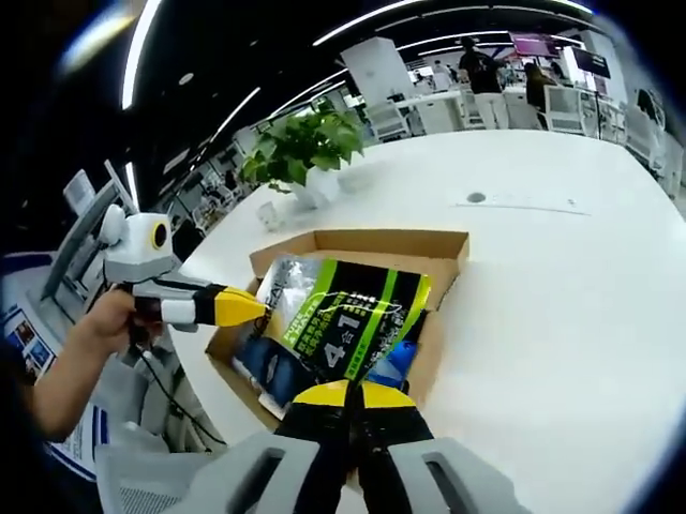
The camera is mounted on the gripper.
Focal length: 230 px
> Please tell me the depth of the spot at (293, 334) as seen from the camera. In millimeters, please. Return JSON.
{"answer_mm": 162}
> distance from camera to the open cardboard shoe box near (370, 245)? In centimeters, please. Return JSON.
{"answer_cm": 37.5}
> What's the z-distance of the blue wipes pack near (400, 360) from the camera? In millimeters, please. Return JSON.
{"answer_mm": 196}
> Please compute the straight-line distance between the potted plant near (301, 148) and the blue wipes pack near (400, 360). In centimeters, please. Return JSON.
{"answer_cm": 55.0}
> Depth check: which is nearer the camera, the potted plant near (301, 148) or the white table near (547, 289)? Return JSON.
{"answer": "white table"}
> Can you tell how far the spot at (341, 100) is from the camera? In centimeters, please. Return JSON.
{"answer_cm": 456.9}
